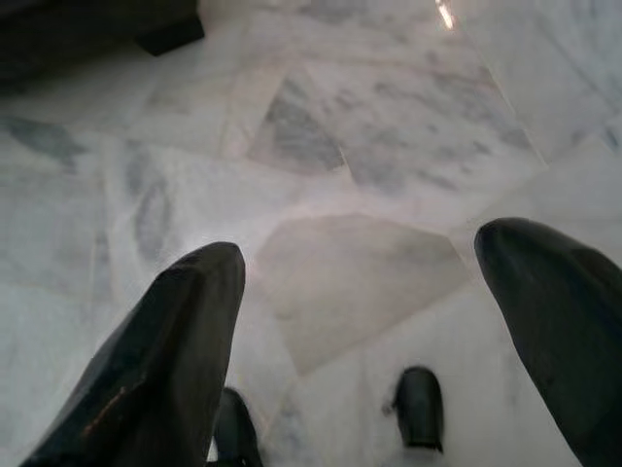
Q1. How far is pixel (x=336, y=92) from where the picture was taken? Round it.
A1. About 0.77 meters.

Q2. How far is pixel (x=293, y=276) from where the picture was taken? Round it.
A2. About 0.69 meters.

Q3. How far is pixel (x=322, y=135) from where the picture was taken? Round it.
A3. About 0.75 meters.

